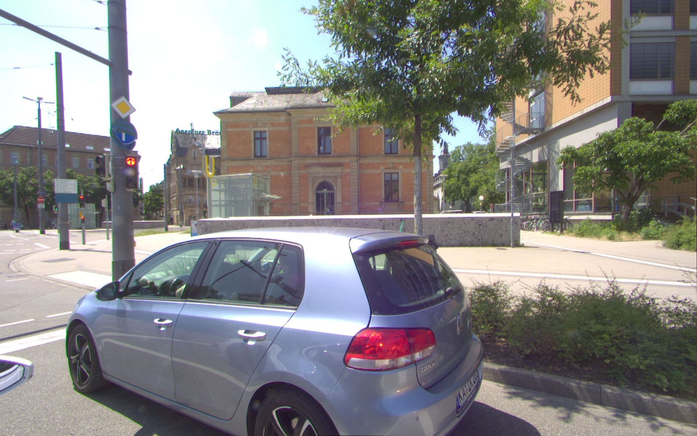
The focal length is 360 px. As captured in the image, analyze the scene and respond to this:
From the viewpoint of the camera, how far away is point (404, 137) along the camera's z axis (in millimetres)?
5332

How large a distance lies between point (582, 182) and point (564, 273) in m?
14.3

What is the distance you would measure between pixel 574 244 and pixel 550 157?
14.5 meters

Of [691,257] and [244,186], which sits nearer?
[691,257]

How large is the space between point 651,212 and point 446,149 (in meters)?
19.9

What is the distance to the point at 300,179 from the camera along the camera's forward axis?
108 ft

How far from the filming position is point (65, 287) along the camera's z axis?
8696 mm

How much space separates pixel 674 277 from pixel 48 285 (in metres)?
14.9

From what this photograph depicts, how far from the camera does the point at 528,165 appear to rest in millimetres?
28952

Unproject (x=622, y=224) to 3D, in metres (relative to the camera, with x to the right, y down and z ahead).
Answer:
(14.61, -0.01, 19.06)

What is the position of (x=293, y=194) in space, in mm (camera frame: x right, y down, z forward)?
(-5106, -2663, 32835)

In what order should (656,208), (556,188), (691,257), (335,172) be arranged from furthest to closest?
(335,172) → (556,188) → (656,208) → (691,257)

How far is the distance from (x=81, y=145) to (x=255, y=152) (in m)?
64.4

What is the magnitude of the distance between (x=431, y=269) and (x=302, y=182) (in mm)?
30681

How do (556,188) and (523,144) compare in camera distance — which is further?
(523,144)

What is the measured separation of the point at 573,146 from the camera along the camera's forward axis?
20520 millimetres

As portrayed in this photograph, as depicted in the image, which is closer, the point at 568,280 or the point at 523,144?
the point at 568,280

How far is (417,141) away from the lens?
477cm

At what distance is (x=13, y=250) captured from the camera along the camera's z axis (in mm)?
18736

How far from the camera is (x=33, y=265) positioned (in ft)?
42.4

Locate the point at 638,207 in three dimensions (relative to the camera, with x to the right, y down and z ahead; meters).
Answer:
(19.17, -1.08, 23.63)

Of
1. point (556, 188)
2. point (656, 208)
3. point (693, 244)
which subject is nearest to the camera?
point (693, 244)

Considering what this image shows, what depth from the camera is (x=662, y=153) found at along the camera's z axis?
16.3 meters
